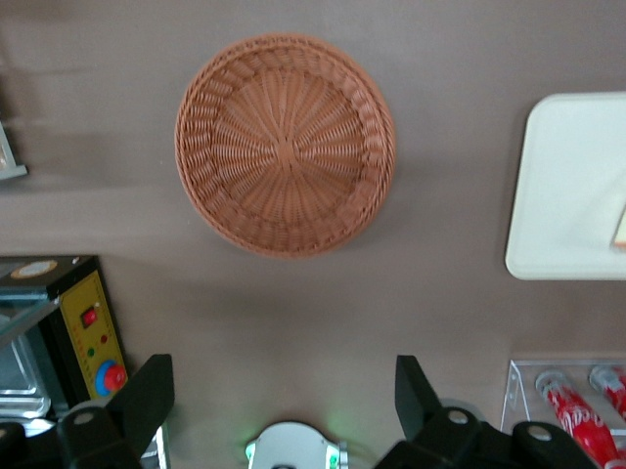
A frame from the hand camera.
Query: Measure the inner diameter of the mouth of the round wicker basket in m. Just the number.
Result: 0.27
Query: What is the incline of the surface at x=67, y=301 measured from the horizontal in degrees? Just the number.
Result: 88
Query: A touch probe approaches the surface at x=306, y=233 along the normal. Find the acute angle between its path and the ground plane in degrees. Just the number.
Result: 37
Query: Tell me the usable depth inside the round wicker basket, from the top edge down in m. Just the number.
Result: 0.04
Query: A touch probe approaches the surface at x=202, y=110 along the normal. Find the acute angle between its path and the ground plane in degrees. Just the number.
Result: 29
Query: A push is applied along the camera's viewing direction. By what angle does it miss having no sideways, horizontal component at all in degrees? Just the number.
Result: 21
